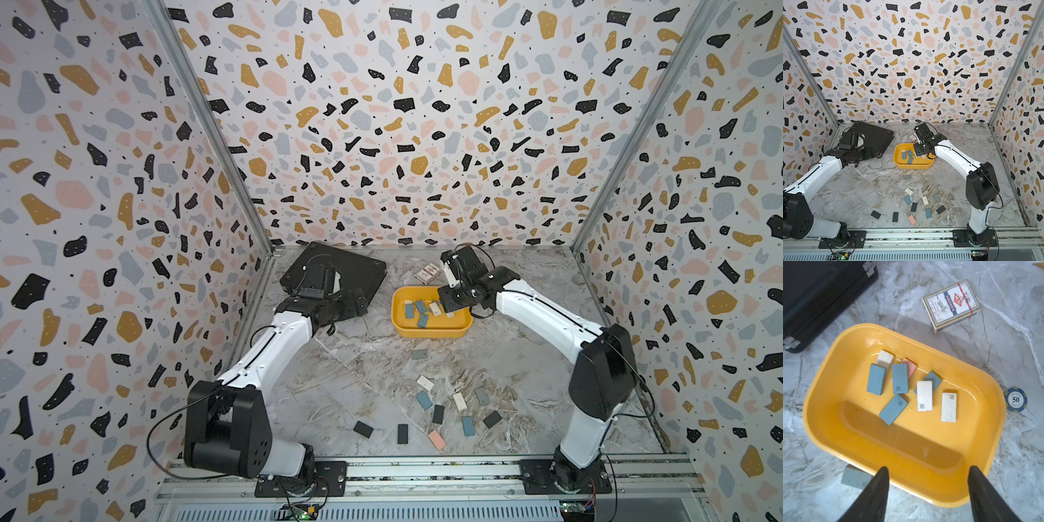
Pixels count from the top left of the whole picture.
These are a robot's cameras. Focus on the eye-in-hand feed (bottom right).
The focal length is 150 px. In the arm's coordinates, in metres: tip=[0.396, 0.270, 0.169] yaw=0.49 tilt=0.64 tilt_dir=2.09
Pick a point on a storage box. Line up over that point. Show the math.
Storage box: pixel (824, 396)
Where the gripper would land: (932, 441)
Error right in the image ≈ -0.150 m
Error up in the image ≈ 0.061 m
Image right, in the arm's axes = (cos(yaw), sin(yaw)) = (cos(0.49), sin(0.49)) = (0.882, 0.471)
Image up, in the arm's axes = (-sin(yaw), cos(yaw)) = (-0.471, 0.882)
Move = error right × image right + error up × image up = -0.150 × (0.882, 0.471) + 0.061 × (-0.471, 0.882) = (-0.161, -0.017) m
Goal = tip + move = (0.396, 0.270) + (-0.161, -0.017) = (0.235, 0.253) m
Length of the move = √((-0.161)² + (-0.017)²) = 0.162 m
Already lined up (within 0.02 m)? 0.162 ≥ 0.02, so no
